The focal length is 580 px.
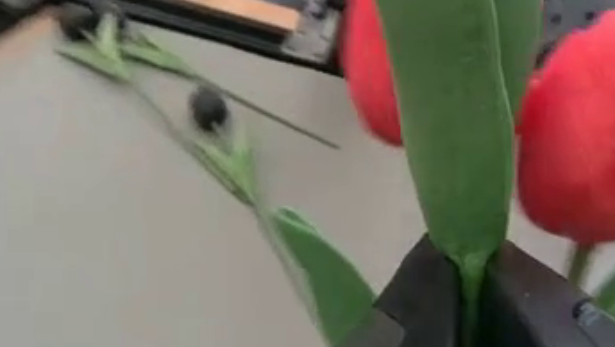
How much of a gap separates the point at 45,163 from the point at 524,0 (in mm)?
506

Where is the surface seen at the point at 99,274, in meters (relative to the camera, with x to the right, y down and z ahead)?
(-0.147, 0.073, 0.448)

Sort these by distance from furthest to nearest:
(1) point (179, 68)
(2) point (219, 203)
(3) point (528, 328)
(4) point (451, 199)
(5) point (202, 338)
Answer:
(1) point (179, 68) → (2) point (219, 203) → (5) point (202, 338) → (4) point (451, 199) → (3) point (528, 328)

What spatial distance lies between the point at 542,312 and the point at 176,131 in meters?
0.547

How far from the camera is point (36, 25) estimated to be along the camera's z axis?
0.695 metres

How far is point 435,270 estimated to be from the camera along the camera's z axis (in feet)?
0.275

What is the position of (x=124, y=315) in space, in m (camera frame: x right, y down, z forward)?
(-0.123, 0.098, 0.424)

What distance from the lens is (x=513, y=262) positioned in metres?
0.085

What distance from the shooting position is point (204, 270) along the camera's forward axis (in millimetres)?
465

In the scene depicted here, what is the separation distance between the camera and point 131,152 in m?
0.556

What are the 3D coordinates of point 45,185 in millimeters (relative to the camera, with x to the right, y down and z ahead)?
(-208, 9, 509)

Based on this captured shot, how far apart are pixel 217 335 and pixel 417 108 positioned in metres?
0.366

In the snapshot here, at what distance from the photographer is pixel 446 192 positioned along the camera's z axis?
90 millimetres

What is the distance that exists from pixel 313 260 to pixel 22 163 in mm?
475

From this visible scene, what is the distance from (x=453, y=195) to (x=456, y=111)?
0.54 inches

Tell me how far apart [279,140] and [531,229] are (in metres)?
0.273

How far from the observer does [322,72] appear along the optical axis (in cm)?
72.7

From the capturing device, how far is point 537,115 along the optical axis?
10.9 cm

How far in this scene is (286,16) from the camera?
0.822m

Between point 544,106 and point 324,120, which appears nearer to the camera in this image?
point 544,106

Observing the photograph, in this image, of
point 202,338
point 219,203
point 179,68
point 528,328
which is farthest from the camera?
point 179,68

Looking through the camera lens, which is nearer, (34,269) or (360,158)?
(34,269)

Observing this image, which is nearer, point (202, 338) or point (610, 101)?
point (610, 101)
